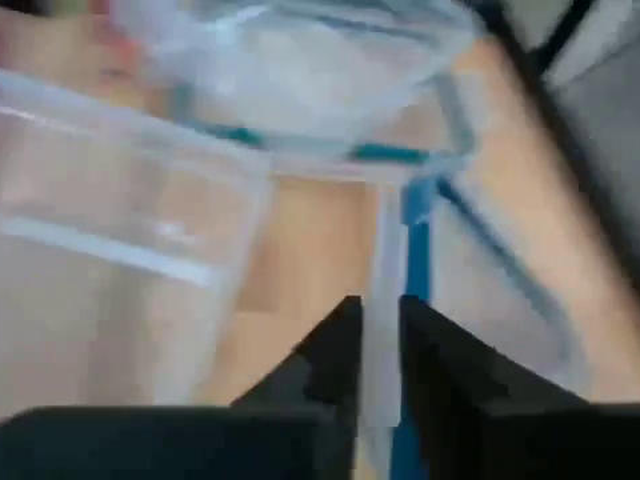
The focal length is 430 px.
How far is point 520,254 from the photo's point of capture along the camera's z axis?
0.288 m

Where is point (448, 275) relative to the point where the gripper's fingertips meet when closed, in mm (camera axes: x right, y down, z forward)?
(65, 3, 162)

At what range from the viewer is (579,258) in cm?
29.5

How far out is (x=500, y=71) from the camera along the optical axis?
417 millimetres

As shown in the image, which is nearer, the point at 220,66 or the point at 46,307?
the point at 46,307

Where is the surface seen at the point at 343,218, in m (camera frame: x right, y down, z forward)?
(0.016, -0.014, 0.285)

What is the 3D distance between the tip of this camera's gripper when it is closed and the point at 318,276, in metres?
0.149

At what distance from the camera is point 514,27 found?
47.3cm

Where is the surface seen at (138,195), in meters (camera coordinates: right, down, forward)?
(-0.112, -0.028, 0.273)

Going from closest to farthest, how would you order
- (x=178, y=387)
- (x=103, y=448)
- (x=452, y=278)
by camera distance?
(x=103, y=448), (x=178, y=387), (x=452, y=278)

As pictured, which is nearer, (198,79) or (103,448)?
(103,448)

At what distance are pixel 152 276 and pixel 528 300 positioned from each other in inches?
8.93

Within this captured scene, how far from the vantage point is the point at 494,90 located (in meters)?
0.397

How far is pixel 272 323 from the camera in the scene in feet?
0.776

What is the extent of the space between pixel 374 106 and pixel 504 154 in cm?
11.4

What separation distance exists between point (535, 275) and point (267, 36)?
286 mm

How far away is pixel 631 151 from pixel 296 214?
2.066 m

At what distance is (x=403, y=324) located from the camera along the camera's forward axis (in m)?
0.093

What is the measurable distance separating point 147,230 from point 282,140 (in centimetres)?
11.0

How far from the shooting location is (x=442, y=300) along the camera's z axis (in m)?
0.259

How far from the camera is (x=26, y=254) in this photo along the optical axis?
0.240 meters

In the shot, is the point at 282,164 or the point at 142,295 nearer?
the point at 142,295

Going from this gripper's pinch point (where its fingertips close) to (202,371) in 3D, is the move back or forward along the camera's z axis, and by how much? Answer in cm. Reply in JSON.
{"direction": "forward", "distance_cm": 10.9}

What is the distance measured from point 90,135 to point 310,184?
14.9 centimetres

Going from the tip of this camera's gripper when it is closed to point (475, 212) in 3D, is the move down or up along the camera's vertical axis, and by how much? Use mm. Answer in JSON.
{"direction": "up", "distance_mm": 38}

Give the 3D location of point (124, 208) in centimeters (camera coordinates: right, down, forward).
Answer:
(-11.7, -1.9, 26.6)

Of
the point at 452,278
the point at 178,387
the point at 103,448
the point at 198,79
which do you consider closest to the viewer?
the point at 103,448
